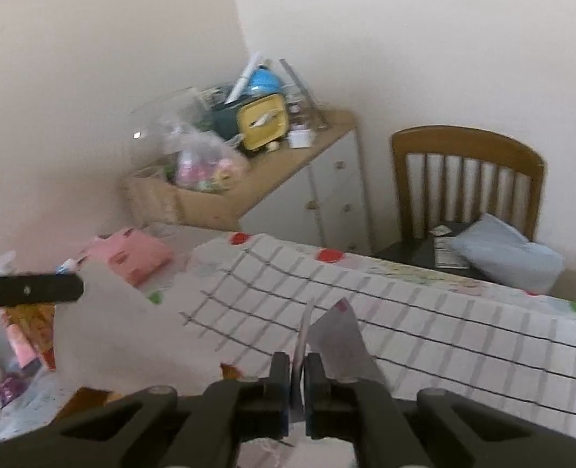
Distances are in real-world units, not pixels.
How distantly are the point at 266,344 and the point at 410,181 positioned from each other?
2.728 ft

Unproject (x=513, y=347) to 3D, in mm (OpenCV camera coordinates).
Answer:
(259, 126, 396)

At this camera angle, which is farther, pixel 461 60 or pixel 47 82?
pixel 461 60

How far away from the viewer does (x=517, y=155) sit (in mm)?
844

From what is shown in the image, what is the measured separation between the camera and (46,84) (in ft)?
2.405

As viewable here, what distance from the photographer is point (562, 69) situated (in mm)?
786

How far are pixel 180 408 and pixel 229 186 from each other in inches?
32.63

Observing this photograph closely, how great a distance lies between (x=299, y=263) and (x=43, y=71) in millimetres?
701

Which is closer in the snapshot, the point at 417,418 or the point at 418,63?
the point at 417,418

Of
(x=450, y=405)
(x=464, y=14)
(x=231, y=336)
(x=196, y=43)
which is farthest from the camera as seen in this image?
(x=196, y=43)

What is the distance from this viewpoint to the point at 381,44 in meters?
1.032

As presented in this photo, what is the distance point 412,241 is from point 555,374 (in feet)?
2.846

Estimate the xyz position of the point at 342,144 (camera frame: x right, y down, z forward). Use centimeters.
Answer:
(15.4, -25.9, 113.2)

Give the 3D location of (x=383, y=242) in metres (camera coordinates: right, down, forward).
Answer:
(0.332, 0.029, 1.372)

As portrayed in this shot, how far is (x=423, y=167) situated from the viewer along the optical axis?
1.104 metres

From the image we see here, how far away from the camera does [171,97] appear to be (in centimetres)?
89.9

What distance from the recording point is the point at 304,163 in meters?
0.976

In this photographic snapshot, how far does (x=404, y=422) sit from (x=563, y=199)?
116.7 cm

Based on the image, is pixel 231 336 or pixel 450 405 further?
pixel 231 336

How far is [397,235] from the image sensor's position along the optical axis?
1329 millimetres

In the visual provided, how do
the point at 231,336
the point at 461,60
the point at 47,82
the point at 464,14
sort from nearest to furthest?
the point at 231,336 < the point at 47,82 < the point at 464,14 < the point at 461,60

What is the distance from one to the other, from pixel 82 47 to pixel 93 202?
0.379 metres

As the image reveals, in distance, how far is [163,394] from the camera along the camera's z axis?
8.4 cm
